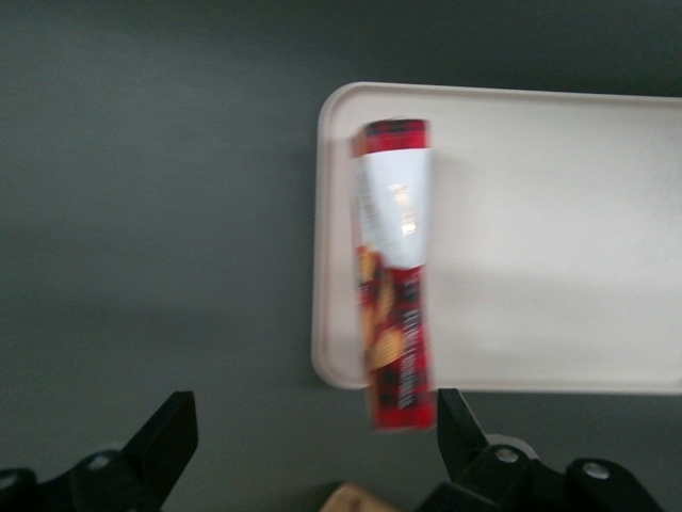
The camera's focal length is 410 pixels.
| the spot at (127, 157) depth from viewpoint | 33.9 centimetres. |
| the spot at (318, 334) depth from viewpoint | 37.1 centimetres. |
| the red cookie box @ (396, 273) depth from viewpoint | 25.8 centimetres. |
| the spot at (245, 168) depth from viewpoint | 34.5 centimetres. |
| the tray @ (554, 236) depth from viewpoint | 36.7 centimetres. |
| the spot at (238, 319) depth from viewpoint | 36.6 centimetres. |
